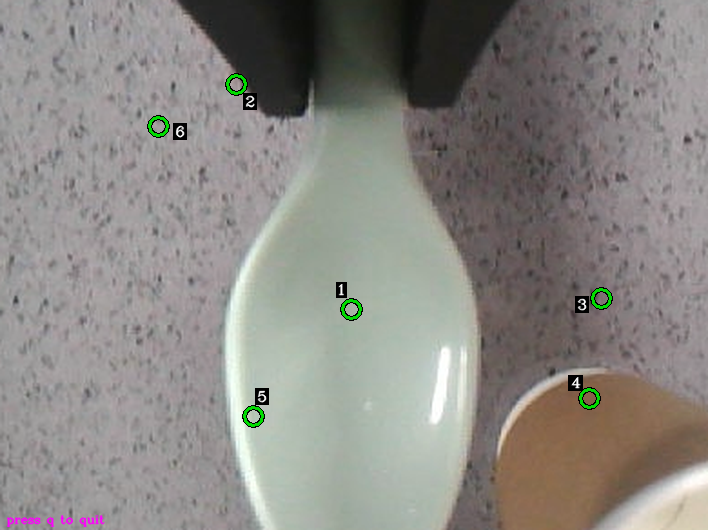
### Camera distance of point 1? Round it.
Point 1 sits about 12 cm away.

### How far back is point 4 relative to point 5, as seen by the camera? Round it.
Just about 10 cm.

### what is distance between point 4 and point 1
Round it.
The distance is about 12 cm.

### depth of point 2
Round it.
It's 27 cm away.

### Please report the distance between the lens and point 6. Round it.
That's 28 cm.

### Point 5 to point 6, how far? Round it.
I get 17 cm.

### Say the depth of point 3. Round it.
Approximately 28 cm.

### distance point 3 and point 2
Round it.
Roughly 13 cm.

